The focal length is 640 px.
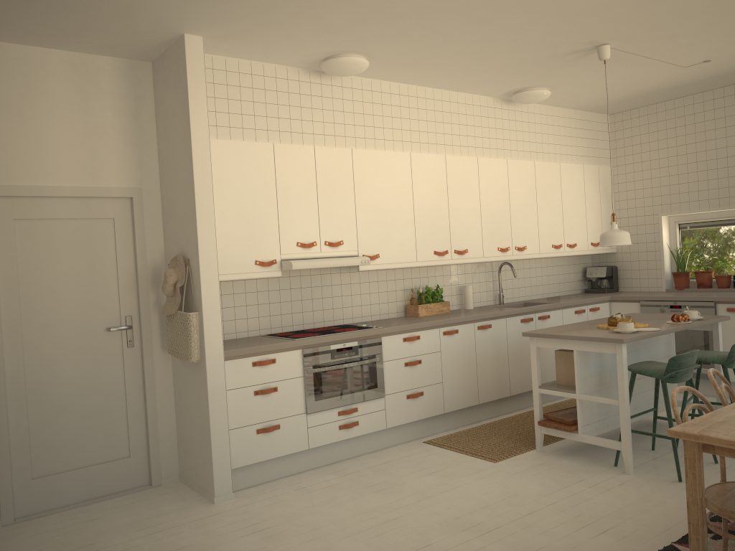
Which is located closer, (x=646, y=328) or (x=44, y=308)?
(x=44, y=308)

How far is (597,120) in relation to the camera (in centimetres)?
694

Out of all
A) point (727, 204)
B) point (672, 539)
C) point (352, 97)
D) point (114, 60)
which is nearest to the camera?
point (672, 539)

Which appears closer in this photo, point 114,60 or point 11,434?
point 11,434

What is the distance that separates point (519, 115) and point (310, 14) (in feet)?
9.98

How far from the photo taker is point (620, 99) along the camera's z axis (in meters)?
6.36

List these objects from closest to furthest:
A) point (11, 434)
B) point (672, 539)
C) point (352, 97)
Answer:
point (672, 539) → point (11, 434) → point (352, 97)

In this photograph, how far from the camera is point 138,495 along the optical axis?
4.18m

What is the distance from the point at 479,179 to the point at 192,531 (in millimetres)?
3784

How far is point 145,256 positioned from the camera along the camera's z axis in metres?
4.31

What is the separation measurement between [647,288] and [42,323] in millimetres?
5790

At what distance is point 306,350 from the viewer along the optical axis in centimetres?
439

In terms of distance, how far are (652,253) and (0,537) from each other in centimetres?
624

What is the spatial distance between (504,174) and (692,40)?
1.90 meters

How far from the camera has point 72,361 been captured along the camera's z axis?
4.07m

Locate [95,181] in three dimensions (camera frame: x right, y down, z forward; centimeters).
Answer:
(-177, -58, 414)

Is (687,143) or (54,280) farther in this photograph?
(687,143)

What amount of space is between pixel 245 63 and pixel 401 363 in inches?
97.6

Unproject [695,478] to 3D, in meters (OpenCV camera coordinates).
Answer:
(1.20, 0.76, 2.33)

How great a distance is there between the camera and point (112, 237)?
423 centimetres

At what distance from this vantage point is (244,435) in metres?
4.12

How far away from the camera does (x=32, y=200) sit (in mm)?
3946

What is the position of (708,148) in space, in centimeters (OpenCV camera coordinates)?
(335, -120, 624)
